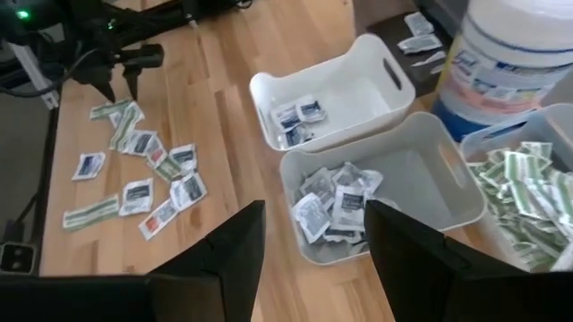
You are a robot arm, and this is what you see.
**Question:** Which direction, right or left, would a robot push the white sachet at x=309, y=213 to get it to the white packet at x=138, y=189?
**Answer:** Left

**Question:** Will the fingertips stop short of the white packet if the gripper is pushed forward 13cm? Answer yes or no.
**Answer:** Yes

